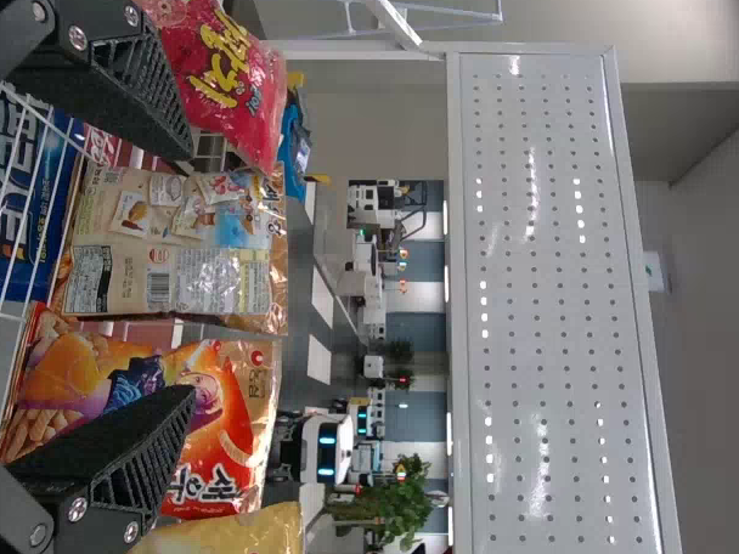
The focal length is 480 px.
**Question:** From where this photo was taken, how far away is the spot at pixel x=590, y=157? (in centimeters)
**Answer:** 49.1 cm

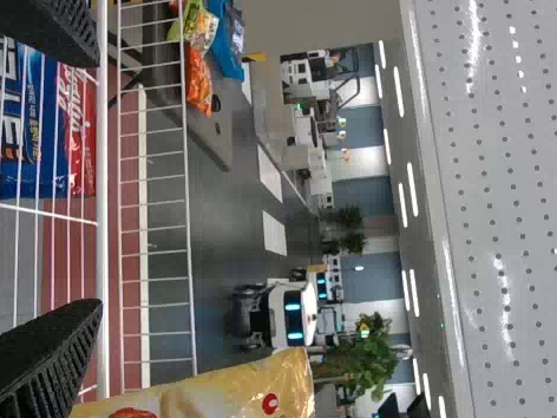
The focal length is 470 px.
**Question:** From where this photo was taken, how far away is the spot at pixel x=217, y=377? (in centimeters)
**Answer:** 40.8 cm

